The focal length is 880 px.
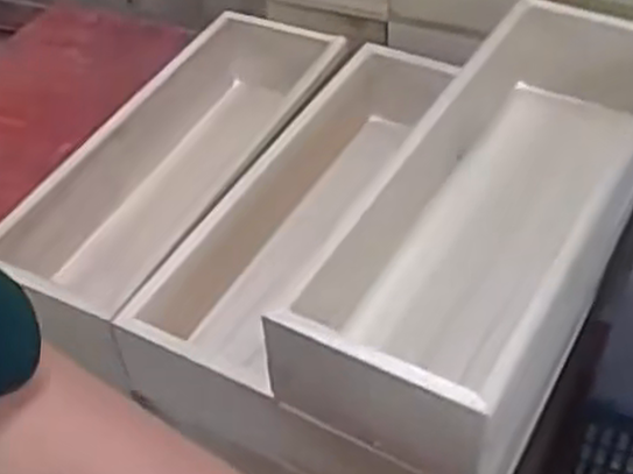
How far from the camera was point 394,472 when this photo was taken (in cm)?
39.1

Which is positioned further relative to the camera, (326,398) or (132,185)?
(132,185)

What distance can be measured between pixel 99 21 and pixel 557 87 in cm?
82.7

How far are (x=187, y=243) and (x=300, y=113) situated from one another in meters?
0.132

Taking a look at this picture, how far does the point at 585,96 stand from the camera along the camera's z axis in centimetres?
54.5

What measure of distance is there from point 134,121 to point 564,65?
0.279 metres

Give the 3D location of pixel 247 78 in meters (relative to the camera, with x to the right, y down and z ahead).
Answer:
(-0.054, -0.123, 0.677)

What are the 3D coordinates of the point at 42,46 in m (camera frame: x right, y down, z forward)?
(-0.359, -0.250, 1.132)

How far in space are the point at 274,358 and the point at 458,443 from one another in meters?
0.088

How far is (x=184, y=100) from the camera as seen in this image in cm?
63.5

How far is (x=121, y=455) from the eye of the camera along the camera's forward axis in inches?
11.28

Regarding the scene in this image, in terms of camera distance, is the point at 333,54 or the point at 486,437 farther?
the point at 333,54

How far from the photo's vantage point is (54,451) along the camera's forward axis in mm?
281

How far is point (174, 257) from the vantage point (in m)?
0.485

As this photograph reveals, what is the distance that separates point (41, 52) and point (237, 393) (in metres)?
0.830

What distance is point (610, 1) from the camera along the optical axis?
568 mm

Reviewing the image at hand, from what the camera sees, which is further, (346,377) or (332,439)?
(332,439)

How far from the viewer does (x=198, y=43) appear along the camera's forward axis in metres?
0.628

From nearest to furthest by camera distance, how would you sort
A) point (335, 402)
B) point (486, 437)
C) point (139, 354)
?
point (486, 437), point (335, 402), point (139, 354)

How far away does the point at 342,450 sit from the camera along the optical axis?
0.404 m

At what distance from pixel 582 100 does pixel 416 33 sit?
148 mm

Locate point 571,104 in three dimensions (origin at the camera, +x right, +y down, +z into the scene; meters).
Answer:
(0.158, -0.082, 0.547)

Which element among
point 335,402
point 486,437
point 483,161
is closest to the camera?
point 486,437
